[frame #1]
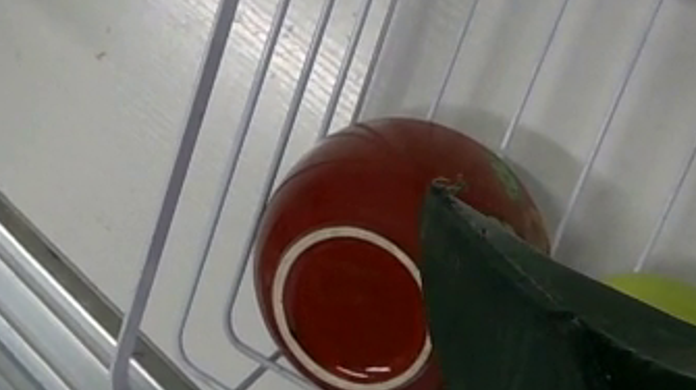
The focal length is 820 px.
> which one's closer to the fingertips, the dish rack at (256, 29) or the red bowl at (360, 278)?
the red bowl
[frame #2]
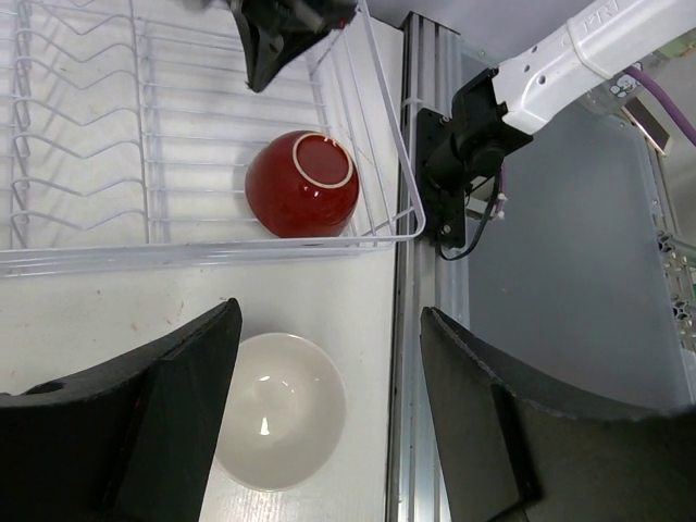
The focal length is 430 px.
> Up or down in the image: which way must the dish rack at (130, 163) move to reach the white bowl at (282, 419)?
down
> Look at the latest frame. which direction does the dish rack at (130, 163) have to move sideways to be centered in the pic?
right
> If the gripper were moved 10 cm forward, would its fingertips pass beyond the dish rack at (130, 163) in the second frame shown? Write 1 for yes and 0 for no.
0
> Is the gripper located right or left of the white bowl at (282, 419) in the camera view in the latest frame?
right
